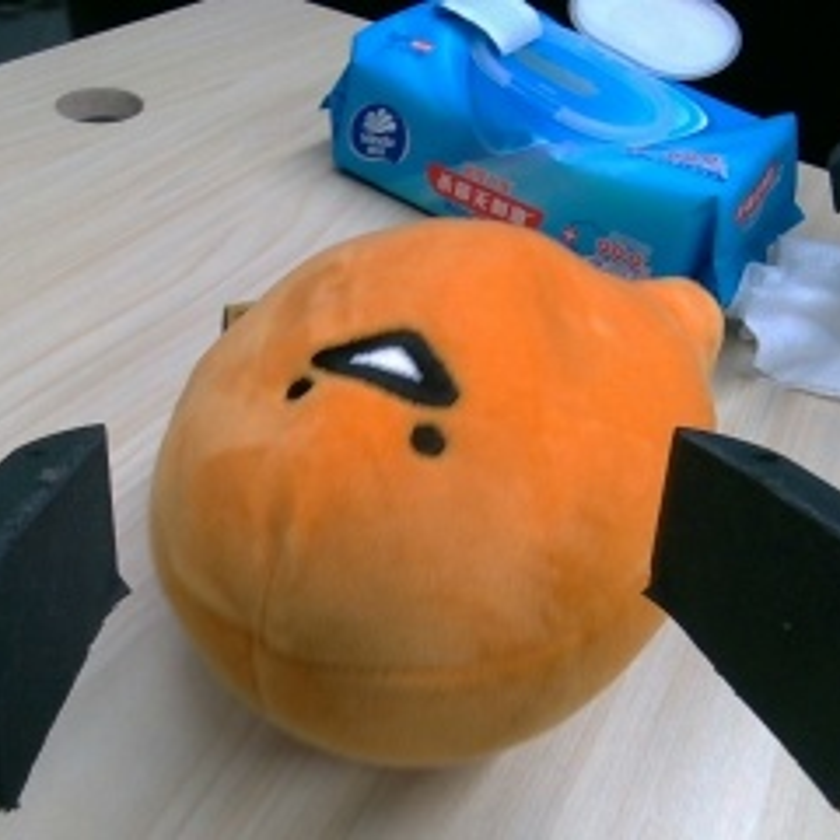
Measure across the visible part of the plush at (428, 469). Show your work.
Real span ≈ 11.3 cm
Endpoints: (356, 756), (490, 223)
Span in the image = √((490 - 356)² + (756 - 223)²) = 550 px
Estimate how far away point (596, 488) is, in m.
0.14
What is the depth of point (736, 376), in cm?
31.1
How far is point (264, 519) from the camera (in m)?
0.13
